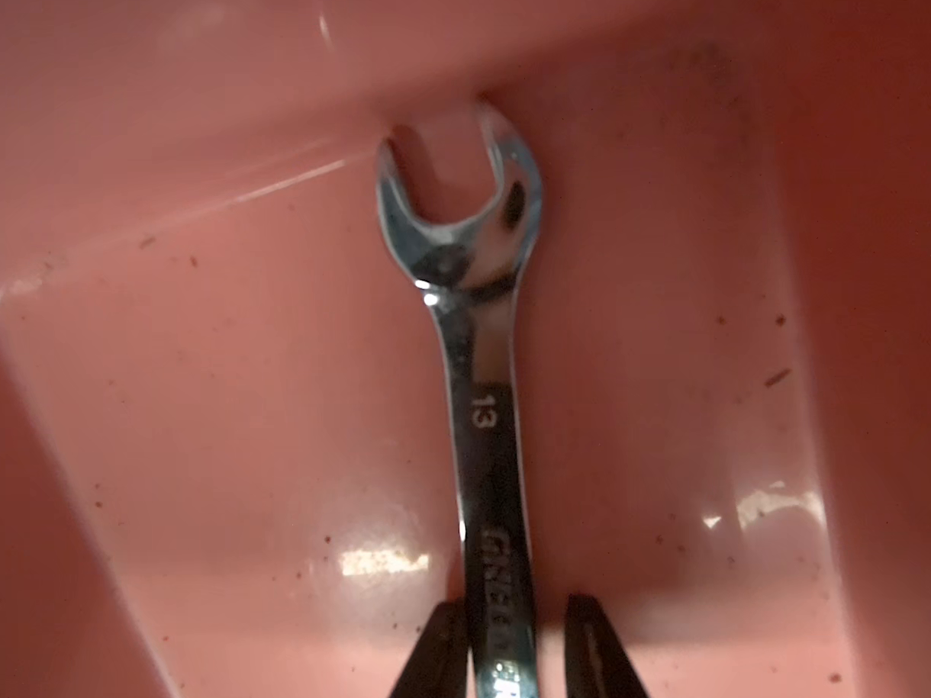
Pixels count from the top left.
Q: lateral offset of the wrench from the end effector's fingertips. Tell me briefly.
Looks like 8mm to the left.
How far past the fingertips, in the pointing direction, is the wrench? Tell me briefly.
17mm more.
